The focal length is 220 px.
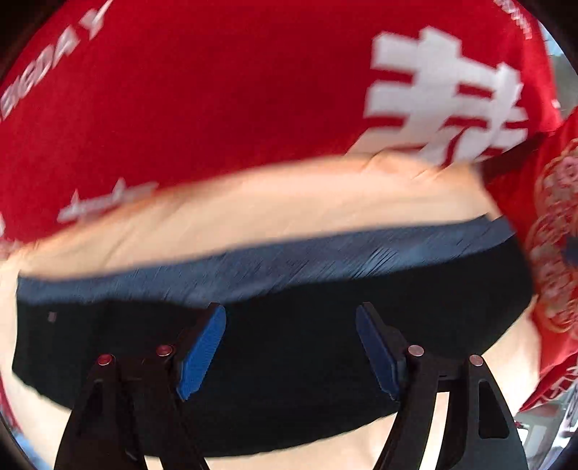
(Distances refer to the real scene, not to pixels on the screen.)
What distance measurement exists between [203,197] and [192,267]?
66 mm

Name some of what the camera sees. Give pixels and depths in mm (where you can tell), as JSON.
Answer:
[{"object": "black pants", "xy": [282, 380]}, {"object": "peach cloth", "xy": [253, 213], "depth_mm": 196}]

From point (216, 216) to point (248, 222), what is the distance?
0.030 metres

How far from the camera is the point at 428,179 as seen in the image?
22.8 cm

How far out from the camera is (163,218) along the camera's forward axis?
0.195 metres

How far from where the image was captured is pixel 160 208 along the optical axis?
0.195m

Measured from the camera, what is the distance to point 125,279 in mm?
186

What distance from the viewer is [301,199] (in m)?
0.201

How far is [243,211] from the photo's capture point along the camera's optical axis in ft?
0.645

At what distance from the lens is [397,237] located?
207 mm

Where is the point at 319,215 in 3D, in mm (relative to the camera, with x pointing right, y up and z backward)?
(29, 29, -204)

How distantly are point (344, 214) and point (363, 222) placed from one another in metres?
0.021

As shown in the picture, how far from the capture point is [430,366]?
61 millimetres

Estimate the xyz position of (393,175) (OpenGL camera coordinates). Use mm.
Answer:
(116, 80, -220)
